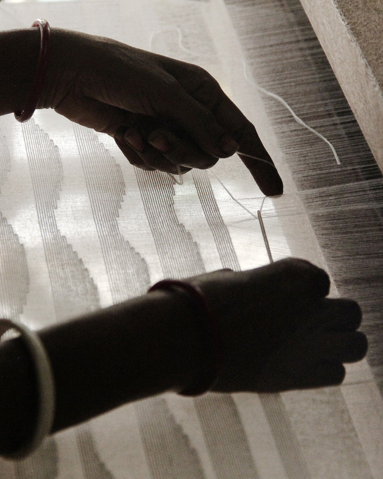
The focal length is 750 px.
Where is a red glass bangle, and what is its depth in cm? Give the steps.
Location: (212, 329)
Edges: (186, 281), (210, 387)
Span in the image = sqrt((210 - 186)**2 + (387 - 281)**2) = 109 px
Physical span ~ 5.9 cm
Distance = focal length * physical span / span in the image = 750 * 5.9 / 109 = 40.6 cm
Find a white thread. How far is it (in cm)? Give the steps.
Location: (291, 112)
Edges: (242, 61), (340, 160)
Span in the image = sqrt((340 - 242)**2 + (160 - 61)**2) = 139 px
Physical span ~ 10.1 cm
Distance = focal length * physical span / span in the image = 750 * 10.1 / 139 = 54.5 cm
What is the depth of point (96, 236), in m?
0.462
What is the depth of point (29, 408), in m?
0.362
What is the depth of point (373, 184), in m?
0.491
